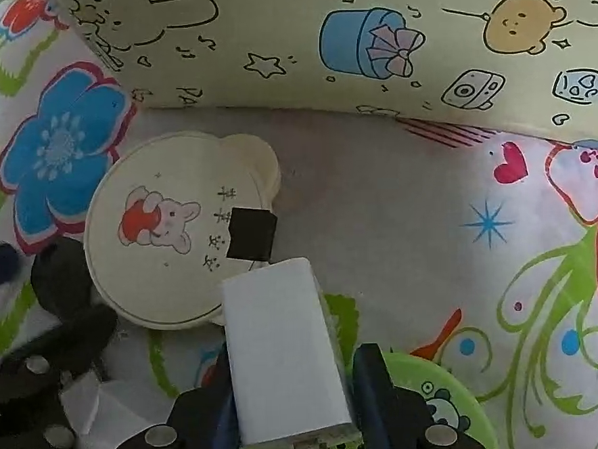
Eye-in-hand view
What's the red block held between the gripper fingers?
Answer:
The held block is white, not red.
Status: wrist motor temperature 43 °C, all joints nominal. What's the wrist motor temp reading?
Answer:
The wrist motor temperature is 43 °C.
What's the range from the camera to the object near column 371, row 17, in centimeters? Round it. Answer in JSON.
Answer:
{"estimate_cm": 9}
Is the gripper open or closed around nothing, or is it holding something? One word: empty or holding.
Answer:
Holding
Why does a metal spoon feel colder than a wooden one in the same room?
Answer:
Metal conducts heat away from your hand faster than wood does.
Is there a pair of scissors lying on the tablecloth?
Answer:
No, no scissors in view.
